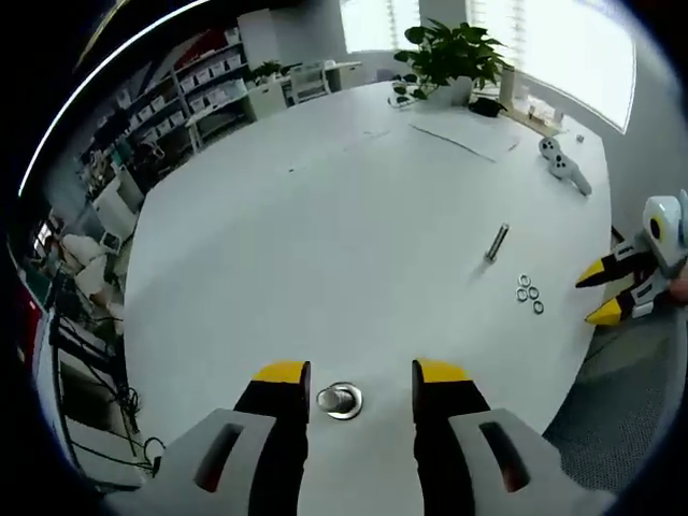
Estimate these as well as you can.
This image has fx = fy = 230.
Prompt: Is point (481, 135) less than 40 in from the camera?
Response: yes

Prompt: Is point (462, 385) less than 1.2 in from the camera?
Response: no

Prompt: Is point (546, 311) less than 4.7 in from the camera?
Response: no

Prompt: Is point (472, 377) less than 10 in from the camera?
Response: yes

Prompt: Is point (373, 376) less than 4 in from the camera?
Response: no

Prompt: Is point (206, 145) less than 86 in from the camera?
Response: no

